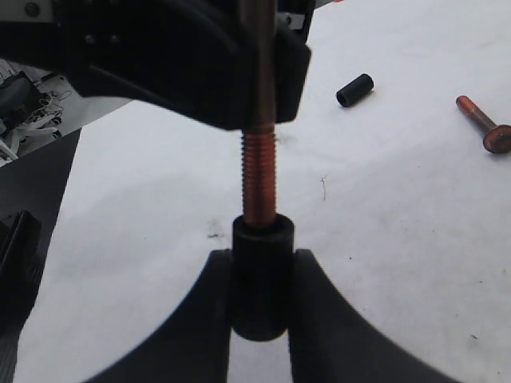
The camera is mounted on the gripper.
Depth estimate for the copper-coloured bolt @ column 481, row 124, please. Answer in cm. Approx. 29.2 centimeters.
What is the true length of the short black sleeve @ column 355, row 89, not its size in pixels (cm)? Approx. 3.7 centimeters.
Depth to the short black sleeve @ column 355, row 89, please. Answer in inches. Approx. 14.6 inches.
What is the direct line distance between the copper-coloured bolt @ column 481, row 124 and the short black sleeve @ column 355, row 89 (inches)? Approx. 4.6 inches.
